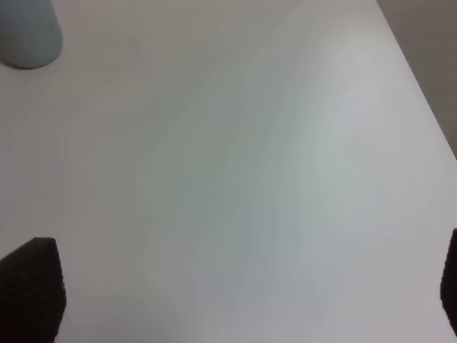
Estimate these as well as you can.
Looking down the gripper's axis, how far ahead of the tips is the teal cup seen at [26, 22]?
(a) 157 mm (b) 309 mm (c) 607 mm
(b) 309 mm
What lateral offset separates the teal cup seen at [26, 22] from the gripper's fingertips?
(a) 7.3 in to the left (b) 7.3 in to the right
(a) 7.3 in to the left
